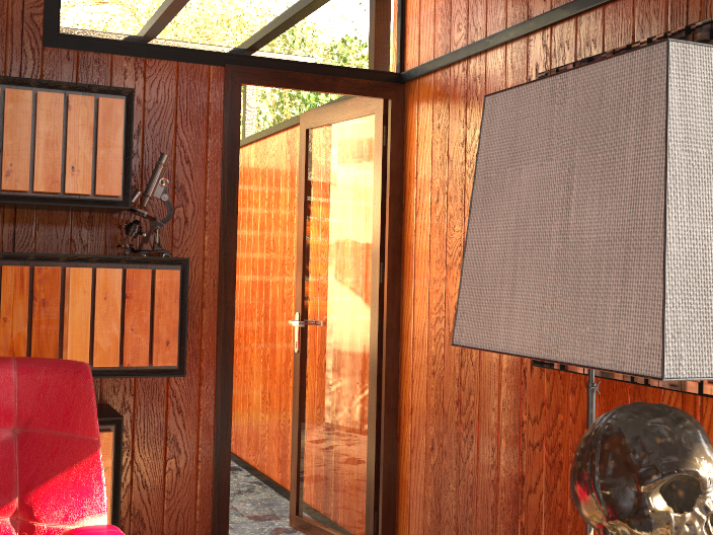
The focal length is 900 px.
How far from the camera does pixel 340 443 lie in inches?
151

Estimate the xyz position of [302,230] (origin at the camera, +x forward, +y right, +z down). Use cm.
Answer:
(412, -25, -17)

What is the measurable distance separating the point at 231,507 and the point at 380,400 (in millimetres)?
1256

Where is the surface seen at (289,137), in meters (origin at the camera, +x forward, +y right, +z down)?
(4.79, -0.36, -0.70)

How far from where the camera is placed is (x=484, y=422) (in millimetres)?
3020

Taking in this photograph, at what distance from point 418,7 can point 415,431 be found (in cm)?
164

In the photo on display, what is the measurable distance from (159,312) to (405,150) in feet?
4.09

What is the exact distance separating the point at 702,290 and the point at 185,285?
234 centimetres

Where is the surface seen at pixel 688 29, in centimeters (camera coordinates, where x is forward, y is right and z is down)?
(216, 78, -56)

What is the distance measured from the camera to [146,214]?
9.59 ft

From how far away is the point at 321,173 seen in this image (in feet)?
13.2

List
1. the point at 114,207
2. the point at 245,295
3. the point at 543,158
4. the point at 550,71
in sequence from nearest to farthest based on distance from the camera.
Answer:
1. the point at 543,158
2. the point at 550,71
3. the point at 114,207
4. the point at 245,295

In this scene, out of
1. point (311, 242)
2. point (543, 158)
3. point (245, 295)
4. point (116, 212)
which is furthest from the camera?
point (245, 295)

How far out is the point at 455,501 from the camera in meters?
3.18

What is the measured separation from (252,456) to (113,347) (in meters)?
2.55

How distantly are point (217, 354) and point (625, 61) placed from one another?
264 centimetres

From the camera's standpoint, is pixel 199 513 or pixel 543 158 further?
pixel 199 513

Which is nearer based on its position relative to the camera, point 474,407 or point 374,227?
point 474,407

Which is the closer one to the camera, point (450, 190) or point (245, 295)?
point (450, 190)

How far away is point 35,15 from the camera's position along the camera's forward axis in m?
3.00

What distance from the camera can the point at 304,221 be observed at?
4117mm

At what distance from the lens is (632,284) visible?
0.75m

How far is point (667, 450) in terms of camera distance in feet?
2.88
